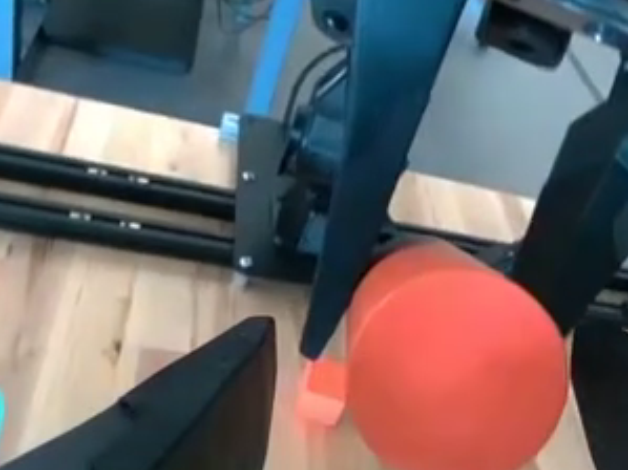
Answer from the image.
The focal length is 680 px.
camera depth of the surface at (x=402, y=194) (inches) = 26.9
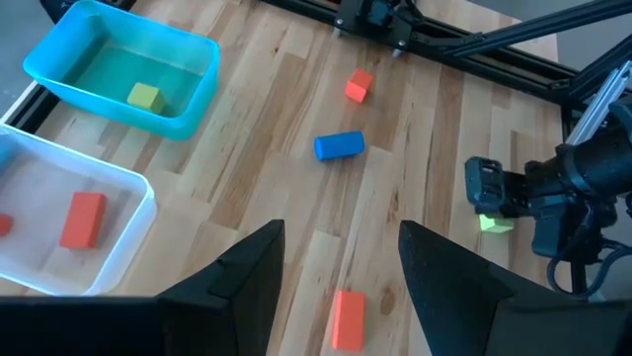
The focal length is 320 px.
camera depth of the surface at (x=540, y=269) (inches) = 16.8
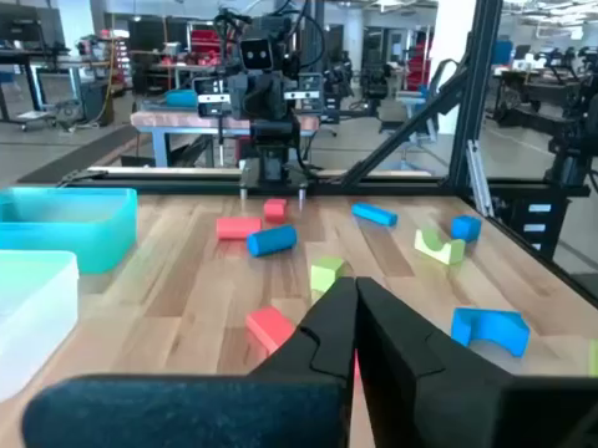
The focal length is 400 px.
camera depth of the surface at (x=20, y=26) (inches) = 152.8
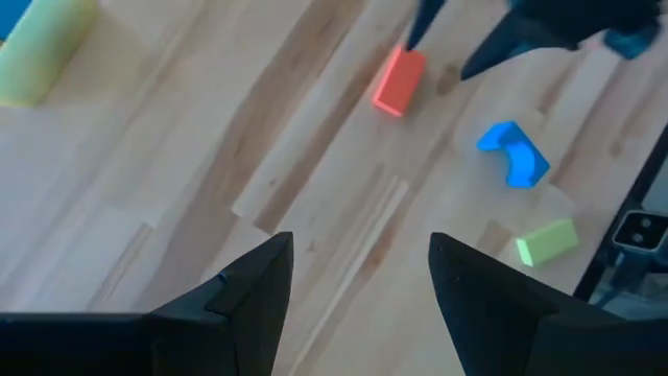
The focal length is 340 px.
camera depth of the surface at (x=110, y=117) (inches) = 10.9
